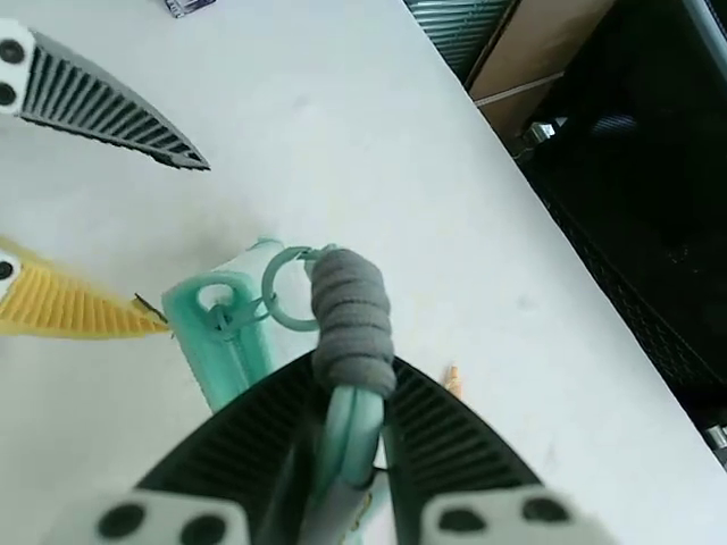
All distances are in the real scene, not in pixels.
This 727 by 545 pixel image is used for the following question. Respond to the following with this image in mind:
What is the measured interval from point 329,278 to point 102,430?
0.830ft

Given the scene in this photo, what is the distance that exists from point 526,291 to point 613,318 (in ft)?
0.35

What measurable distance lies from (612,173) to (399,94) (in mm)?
294

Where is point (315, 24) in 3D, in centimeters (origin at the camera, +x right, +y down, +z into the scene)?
(-6.1, -25.5, 52.7)

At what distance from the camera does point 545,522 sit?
0.07 metres

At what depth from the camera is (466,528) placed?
0.07 m

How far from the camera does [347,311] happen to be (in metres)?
0.12

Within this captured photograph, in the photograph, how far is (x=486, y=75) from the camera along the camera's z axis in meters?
1.20

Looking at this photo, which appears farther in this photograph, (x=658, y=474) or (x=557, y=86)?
(x=557, y=86)

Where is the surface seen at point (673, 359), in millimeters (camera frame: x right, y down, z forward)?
(385, 112, 663)

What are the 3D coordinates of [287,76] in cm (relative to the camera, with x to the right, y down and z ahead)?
(-8.1, -18.5, 48.3)

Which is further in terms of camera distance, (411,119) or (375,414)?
(411,119)

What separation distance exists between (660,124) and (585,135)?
14.1 cm

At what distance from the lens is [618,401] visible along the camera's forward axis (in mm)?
476

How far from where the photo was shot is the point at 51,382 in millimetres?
305

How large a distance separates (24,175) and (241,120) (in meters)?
0.17

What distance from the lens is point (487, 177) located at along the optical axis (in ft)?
1.76

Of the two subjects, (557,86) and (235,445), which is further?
(557,86)

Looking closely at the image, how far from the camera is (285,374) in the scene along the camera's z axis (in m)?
0.12

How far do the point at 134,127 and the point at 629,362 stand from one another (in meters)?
0.49

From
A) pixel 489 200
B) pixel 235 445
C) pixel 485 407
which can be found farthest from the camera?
pixel 489 200

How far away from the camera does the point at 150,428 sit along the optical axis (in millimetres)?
316

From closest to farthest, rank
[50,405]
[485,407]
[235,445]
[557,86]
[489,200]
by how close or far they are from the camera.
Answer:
[235,445] → [50,405] → [485,407] → [489,200] → [557,86]
